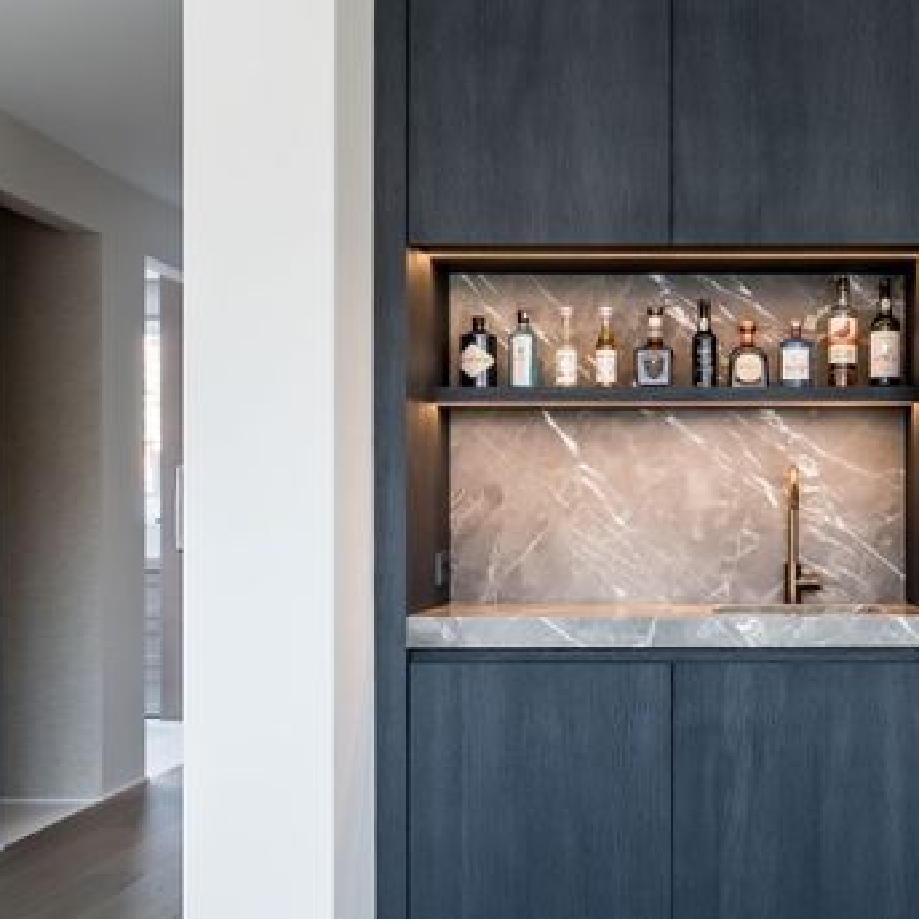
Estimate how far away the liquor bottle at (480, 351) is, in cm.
377.7
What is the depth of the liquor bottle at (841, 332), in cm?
379.3
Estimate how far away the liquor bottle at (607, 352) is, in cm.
380.1
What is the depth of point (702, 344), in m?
3.814
